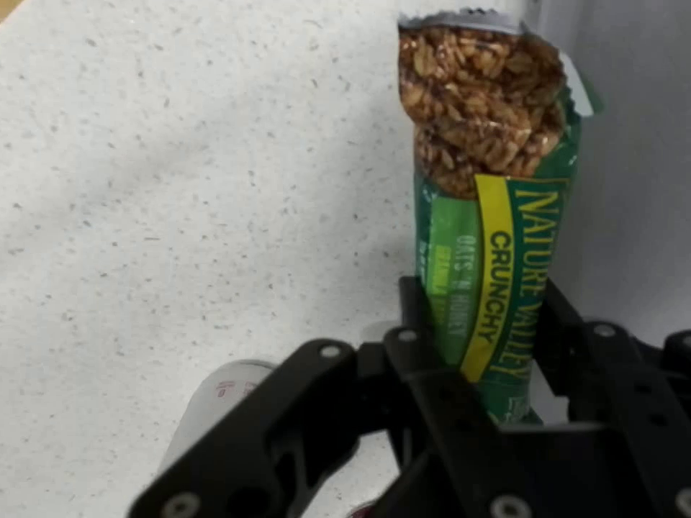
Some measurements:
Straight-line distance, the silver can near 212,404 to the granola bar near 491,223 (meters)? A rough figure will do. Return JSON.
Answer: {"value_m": 0.15}
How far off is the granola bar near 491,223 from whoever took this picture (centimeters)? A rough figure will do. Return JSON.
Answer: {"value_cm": 13}
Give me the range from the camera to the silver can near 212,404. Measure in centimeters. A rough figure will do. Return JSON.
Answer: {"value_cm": 23}
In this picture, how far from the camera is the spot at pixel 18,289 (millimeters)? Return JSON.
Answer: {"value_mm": 246}
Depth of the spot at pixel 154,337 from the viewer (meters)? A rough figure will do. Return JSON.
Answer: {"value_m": 0.25}
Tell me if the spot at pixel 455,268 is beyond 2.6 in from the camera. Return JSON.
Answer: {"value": true}
